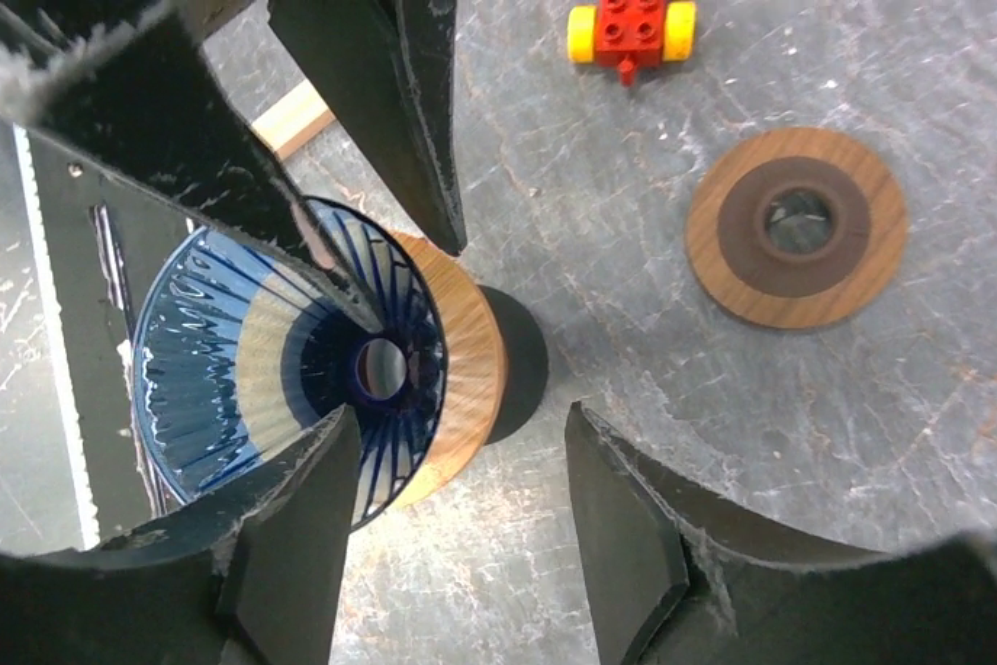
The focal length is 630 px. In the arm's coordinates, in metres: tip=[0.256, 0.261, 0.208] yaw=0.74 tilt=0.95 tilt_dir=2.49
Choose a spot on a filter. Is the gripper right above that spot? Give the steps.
Filter: at (256, 356)
Spot straight below the gripper: (552, 395)
Error right in the picture ≈ -0.086 m
Error up in the picture ≈ 0.018 m
Picture right, in the arm's axes = (cos(yaw), sin(yaw)) = (cos(0.74), sin(0.74)) = (0.738, 0.674)
Picture up, in the arm's axes = (-sin(yaw), cos(yaw)) = (-0.674, 0.738)
Move = error right · picture right + error up · picture up = -0.086 · (0.738, 0.674) + 0.018 · (-0.674, 0.738) = (-0.076, -0.045) m
Target = tip + move = (0.256, 0.261) + (-0.076, -0.045) = (0.180, 0.216) m
Length of the move = √((-0.076)² + (-0.045)²) = 0.088 m
Lined up (within 0.02 m)? 0.088 ≥ 0.02, so no
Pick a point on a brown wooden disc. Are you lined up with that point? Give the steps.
Brown wooden disc: at (790, 291)
Spot straight below the gripper: (552, 395)
Error right in the picture ≈ 0.119 m
Error up in the picture ≈ 0.053 m
Picture right, in the arm's axes = (cos(yaw), sin(yaw)) = (cos(0.74), sin(0.74)) = (0.738, 0.674)
Picture up, in the arm's axes = (-sin(yaw), cos(yaw)) = (-0.674, 0.738)
Move = error right · picture right + error up · picture up = 0.119 · (0.738, 0.674) + 0.053 · (-0.674, 0.738) = (0.052, 0.119) m
Target = tip + move = (0.256, 0.261) + (0.052, 0.119) = (0.308, 0.380) m
Length of the move = √(0.052² + 0.119²) = 0.130 m
Lined up (within 0.02 m)? 0.130 ≥ 0.02, so no
